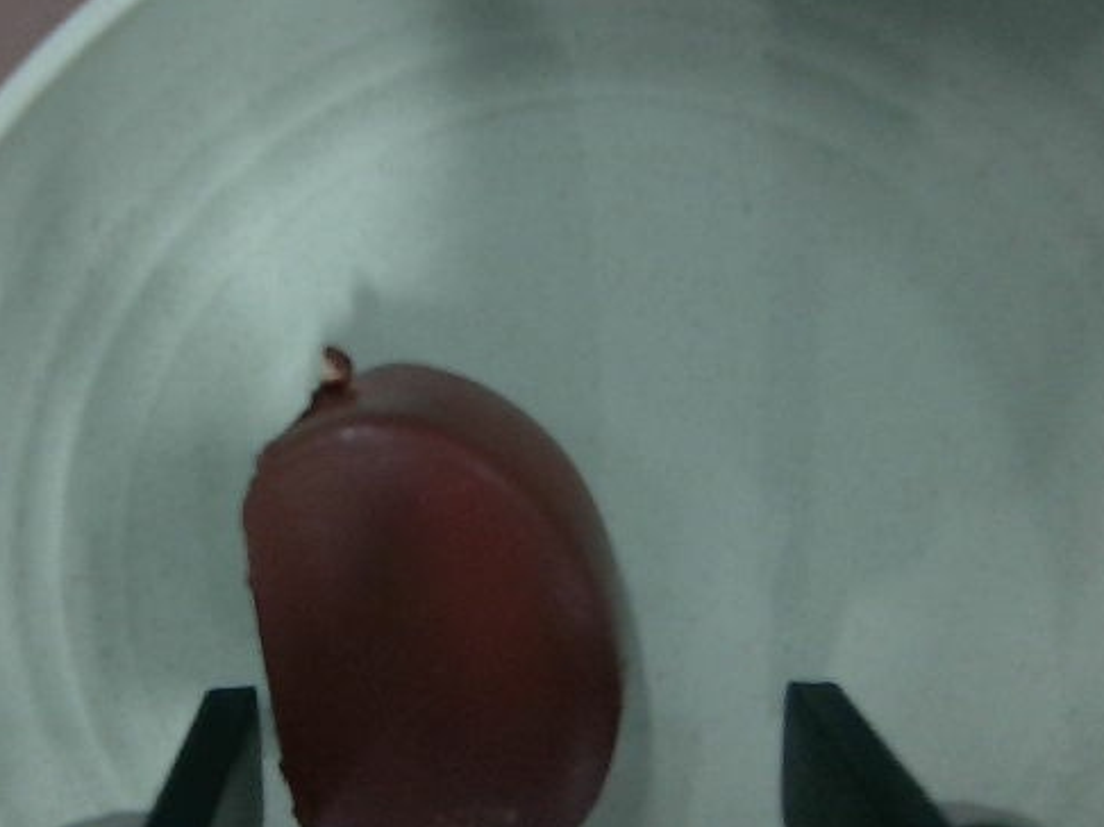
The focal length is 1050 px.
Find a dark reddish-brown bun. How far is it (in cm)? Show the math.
Pixel: (439, 619)
Edge pixels: (257, 629), (617, 603)
Apparent size = sqrt((617 - 257)^2 + (629 - 603)^2) = 361 px
Actual size ≈ 4.1 cm
Depth = focal length * actual size / apparent size = 1050 * 4.1 / 361 = 11.9 cm
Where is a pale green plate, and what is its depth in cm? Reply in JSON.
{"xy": [725, 144], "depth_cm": 13.9}
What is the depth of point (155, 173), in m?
0.130
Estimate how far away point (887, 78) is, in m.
0.134
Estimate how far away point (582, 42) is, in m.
0.133
